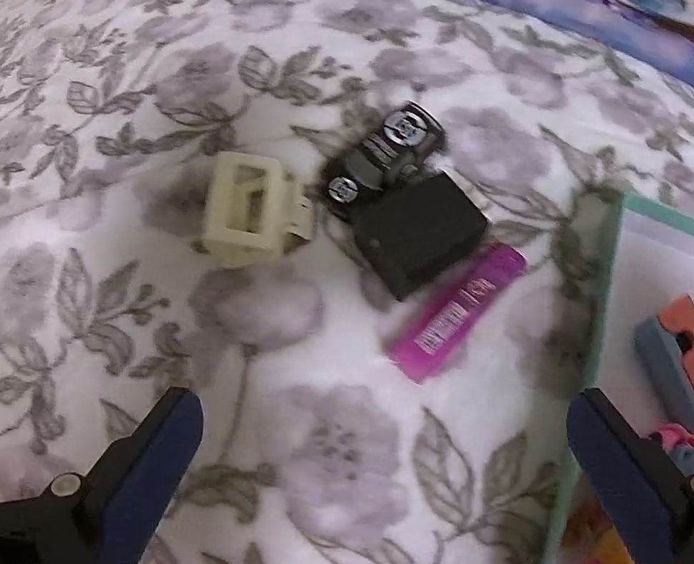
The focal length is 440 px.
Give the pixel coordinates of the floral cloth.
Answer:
[26,206]

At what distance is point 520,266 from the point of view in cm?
20.3

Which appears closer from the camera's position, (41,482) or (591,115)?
(41,482)

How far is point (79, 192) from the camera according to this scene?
244mm

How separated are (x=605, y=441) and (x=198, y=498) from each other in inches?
6.76

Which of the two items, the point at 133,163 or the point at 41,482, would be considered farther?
the point at 133,163

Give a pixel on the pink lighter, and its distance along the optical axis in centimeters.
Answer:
(457,314), 19.4 centimeters

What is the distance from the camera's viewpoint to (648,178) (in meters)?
0.222

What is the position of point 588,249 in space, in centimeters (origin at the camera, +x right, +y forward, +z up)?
(13.1, 21.4, 1.7)

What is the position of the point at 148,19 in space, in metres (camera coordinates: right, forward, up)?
(-0.183, 0.312, 0.230)

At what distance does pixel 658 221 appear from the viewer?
0.644ft

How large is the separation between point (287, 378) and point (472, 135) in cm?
16.2

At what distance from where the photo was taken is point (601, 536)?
0.136 meters

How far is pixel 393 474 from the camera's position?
0.180 metres

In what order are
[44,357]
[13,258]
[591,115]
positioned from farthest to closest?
[591,115]
[13,258]
[44,357]

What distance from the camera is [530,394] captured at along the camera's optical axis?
189mm

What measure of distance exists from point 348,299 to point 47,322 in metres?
0.176

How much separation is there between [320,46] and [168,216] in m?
0.160

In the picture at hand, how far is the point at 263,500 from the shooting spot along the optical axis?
0.584 feet
